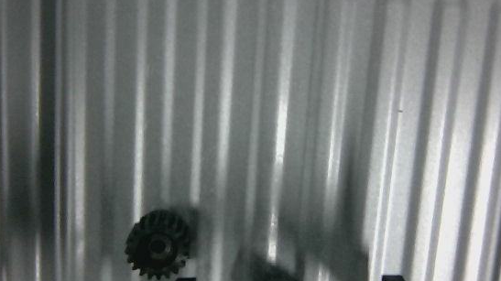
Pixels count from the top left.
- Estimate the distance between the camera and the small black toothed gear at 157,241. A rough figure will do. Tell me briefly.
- It's 0.15m away.
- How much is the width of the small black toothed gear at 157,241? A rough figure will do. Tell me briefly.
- 0.02m
